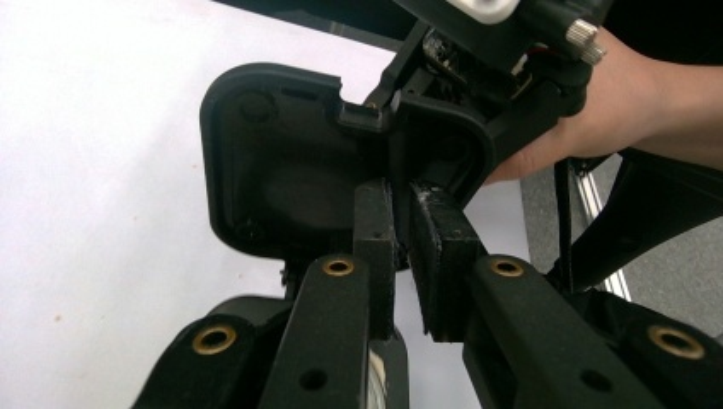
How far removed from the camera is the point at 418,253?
0.090 meters

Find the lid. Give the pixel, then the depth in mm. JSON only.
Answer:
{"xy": [275, 179], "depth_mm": 104}

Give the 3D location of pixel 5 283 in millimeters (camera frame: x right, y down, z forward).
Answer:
(-178, 40, 185)

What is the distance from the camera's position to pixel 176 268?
0.208 meters

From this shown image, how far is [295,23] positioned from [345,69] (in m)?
0.083

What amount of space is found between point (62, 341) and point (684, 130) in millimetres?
322

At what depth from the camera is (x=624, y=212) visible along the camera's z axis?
34.8cm

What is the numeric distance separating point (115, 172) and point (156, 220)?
1.70 inches

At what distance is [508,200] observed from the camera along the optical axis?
0.966 ft

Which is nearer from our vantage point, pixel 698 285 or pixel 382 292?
pixel 382 292

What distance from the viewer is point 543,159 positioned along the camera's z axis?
16.2 cm

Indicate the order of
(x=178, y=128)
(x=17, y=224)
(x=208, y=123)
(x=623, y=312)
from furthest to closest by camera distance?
(x=178, y=128)
(x=17, y=224)
(x=208, y=123)
(x=623, y=312)

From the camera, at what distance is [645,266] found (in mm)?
1108

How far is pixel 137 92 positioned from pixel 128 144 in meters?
0.046

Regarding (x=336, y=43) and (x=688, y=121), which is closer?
(x=688, y=121)

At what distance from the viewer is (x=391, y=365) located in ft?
0.412

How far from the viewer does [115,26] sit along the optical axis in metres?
0.287

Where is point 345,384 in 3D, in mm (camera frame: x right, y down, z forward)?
(-2, 24, 48)
